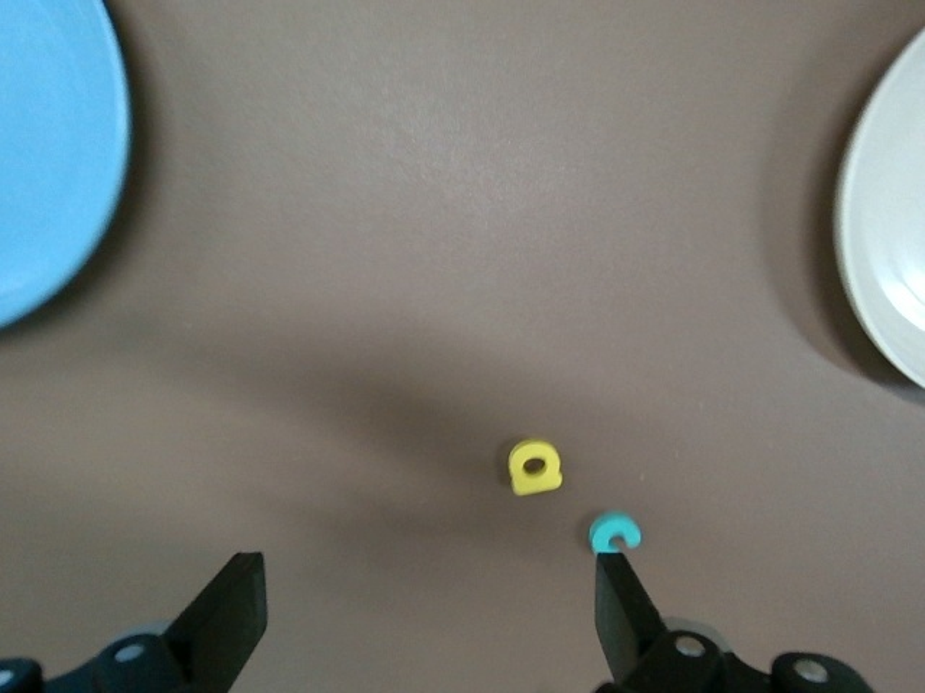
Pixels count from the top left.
Suppose you drive the end effector forward by 40 mm. Would you still come up short of the blue plate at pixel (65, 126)?
Yes.
If the end effector should aim straight at the blue plate, what in-plane move is needed? Roughly is fine.
159 mm to the left, 151 mm up.
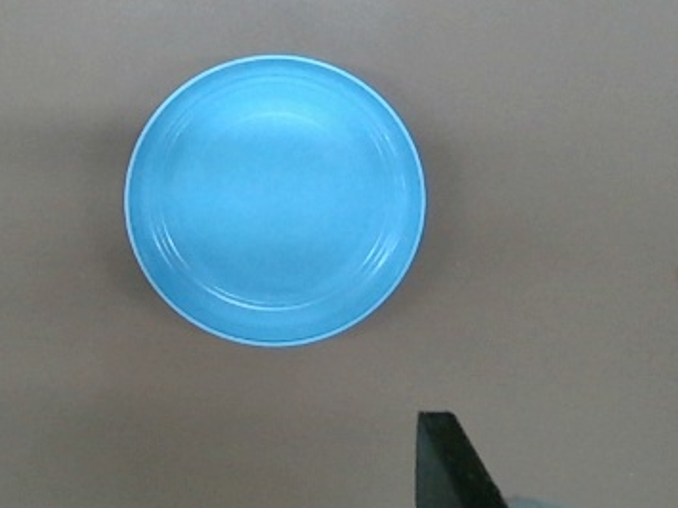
Suppose you drive the end effector forward by 580 mm. Would you still come up short of the blue plate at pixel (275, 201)?
No.
